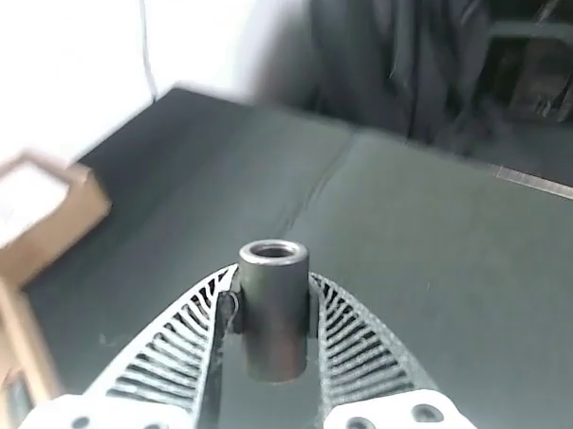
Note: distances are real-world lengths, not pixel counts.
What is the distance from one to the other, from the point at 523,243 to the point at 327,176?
0.625 ft

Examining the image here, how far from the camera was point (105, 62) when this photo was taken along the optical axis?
1.694 ft

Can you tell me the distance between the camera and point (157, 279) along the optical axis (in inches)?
15.69

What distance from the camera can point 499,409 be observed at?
0.29 meters

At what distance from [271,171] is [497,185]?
226mm

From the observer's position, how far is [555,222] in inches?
15.00

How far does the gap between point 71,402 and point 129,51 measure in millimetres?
540

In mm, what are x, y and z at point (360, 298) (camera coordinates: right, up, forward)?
(62, -70, 359)

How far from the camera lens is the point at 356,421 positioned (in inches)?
3.02

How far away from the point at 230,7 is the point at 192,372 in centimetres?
64.9

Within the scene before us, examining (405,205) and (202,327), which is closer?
(202,327)

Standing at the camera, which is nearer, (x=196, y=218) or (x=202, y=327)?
(x=202, y=327)

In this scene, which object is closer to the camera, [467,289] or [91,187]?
[467,289]

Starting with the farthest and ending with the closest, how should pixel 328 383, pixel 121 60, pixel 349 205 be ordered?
pixel 121 60
pixel 349 205
pixel 328 383

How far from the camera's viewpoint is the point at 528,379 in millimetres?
302

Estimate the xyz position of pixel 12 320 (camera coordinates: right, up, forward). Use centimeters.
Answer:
(-23.7, -9.2, 37.4)

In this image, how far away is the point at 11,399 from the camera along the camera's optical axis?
1.102 ft

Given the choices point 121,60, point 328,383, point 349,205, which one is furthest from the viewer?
point 121,60

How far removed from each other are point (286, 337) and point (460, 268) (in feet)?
0.94

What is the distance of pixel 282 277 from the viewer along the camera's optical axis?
0.11m

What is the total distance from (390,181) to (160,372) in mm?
380

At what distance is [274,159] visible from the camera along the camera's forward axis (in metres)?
0.48

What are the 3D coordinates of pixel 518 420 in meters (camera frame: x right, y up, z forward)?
(0.153, -0.136, 0.286)
